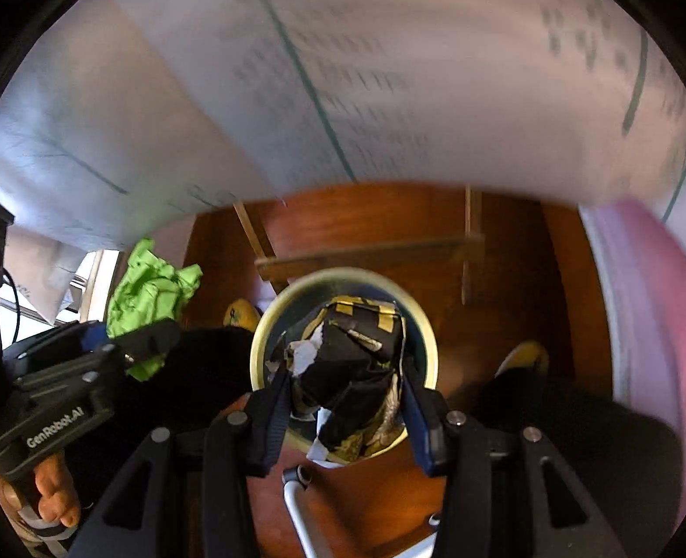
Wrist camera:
1. Does the surface at 530,132 appear closer to the camera than the surface at 362,224 in this picture?
yes
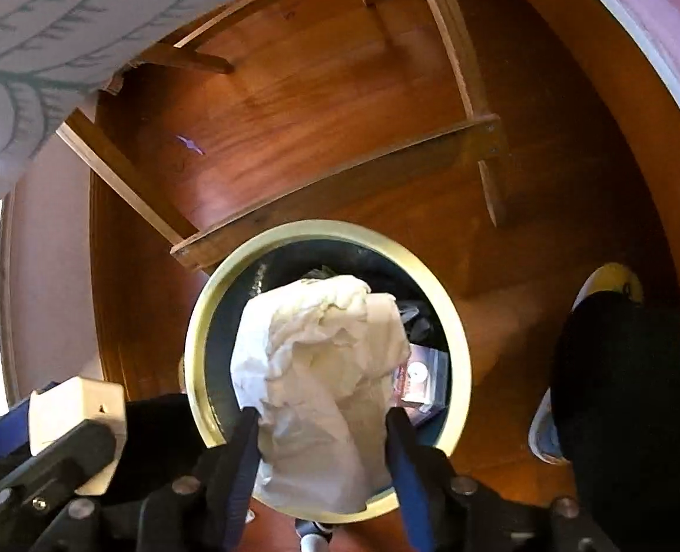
2. Does the surface at 439,156 appear closer to the camera than the surface at 17,332 in this picture?
yes
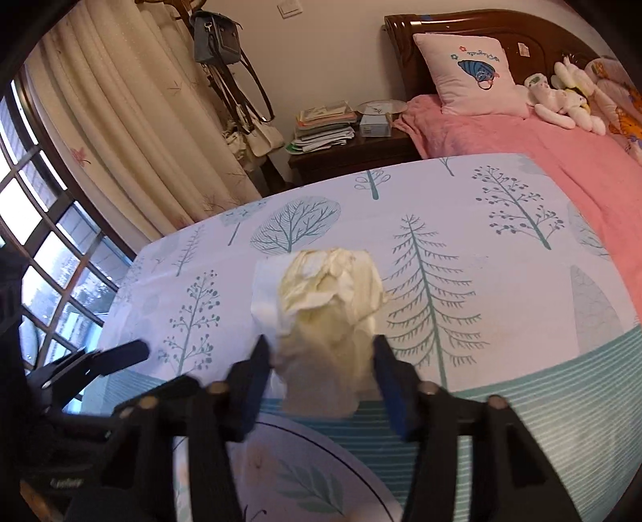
3. Does the surface at 197,259 appear closer to the camera than the surface at 346,276 in this picture?
no
